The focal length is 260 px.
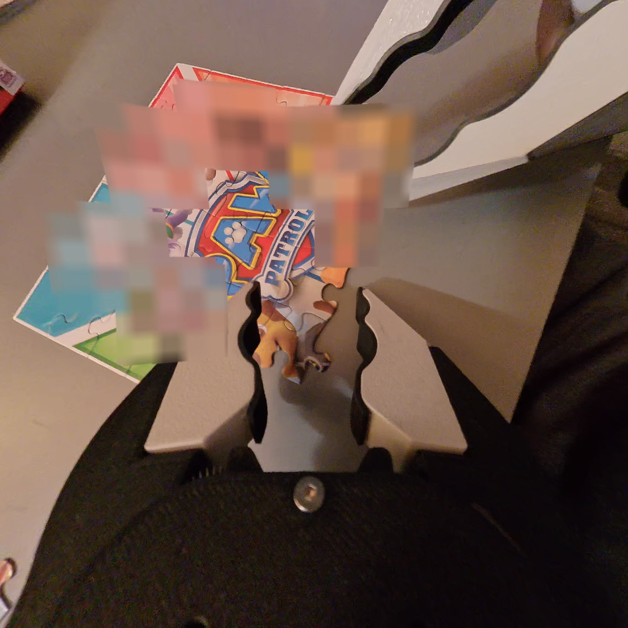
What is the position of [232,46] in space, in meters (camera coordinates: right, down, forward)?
(-0.067, -0.218, 0.215)

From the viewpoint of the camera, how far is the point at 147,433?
2.53 inches

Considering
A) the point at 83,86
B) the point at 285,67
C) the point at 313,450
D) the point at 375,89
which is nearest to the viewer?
the point at 375,89

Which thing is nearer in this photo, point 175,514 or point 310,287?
point 175,514

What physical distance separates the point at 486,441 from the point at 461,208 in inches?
5.74

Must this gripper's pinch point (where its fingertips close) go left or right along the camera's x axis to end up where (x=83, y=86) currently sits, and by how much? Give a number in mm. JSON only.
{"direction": "left", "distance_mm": 196}

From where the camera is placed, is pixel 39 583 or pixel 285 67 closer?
pixel 39 583

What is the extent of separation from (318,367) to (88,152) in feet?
0.802

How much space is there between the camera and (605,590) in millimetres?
119

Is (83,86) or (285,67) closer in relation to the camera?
(285,67)

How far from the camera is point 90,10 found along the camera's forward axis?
0.805 ft

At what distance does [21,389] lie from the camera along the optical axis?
0.548 ft

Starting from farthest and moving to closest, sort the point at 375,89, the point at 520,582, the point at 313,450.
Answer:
1. the point at 313,450
2. the point at 375,89
3. the point at 520,582

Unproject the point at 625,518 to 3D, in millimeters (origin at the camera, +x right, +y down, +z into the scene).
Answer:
(147, 97, 124)

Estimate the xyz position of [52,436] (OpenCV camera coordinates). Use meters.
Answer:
(-0.156, 0.073, 0.158)

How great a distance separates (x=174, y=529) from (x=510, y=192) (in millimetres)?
215

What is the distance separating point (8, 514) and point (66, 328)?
0.108 metres

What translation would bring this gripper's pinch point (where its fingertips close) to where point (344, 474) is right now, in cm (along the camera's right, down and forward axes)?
(0.6, 4.7, -9.9)

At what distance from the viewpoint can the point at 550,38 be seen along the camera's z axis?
111mm

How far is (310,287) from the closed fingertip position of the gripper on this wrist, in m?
0.009

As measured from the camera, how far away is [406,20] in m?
0.097

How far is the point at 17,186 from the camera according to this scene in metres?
0.206

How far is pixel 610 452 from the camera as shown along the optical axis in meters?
0.144

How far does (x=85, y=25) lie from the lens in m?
0.241

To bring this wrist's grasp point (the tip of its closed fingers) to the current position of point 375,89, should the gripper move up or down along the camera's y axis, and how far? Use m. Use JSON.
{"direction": "up", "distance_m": 0.086}

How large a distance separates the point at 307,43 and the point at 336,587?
304 mm

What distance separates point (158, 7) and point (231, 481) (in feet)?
1.243
